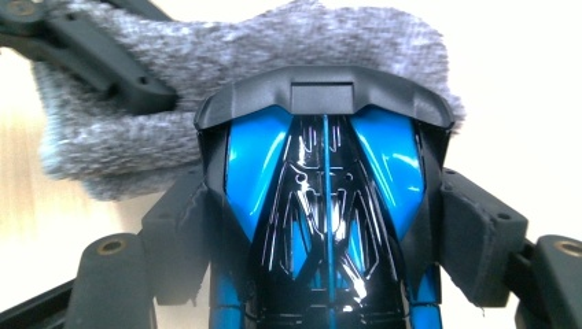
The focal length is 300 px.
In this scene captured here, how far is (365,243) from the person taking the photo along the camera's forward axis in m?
0.073

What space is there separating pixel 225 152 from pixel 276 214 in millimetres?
21

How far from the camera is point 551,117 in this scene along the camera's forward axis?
18.8 cm

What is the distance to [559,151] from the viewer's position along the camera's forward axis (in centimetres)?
17.7

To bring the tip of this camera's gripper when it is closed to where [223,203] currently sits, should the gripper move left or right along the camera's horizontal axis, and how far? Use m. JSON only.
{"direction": "left", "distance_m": 0.026}

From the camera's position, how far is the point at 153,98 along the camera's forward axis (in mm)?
98

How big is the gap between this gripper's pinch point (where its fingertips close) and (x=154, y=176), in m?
0.062

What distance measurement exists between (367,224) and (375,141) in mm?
21

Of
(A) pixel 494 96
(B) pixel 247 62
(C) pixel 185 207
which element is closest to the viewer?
(C) pixel 185 207

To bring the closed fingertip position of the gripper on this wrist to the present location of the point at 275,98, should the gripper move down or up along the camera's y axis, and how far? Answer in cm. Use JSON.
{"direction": "up", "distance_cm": 2.6}

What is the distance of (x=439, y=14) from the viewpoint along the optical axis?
0.244 meters

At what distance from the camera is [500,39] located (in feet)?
0.736

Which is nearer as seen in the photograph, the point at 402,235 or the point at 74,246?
the point at 402,235

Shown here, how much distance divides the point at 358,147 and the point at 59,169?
3.98 inches

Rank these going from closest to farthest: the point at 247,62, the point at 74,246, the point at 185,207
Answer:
the point at 185,207 → the point at 247,62 → the point at 74,246

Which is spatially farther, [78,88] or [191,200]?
[78,88]

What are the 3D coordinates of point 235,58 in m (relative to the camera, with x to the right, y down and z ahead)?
(-0.018, -0.035, 0.098)

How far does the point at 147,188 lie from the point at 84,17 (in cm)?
6.2

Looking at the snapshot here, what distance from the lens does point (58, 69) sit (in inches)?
3.81

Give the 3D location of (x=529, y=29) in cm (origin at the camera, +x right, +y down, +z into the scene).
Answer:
(18.3, -10.4, 22.6)

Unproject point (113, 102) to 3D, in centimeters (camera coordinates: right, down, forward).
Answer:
(-6.2, -2.2, 10.4)

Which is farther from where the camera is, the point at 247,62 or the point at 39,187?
the point at 39,187

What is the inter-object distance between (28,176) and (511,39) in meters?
0.366

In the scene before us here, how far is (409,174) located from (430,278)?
0.085ft

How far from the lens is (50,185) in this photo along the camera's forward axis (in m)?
0.201

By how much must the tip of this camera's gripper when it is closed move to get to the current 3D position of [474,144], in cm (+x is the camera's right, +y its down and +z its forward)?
(10.6, -2.1, 7.2)

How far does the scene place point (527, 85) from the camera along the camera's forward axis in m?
0.202
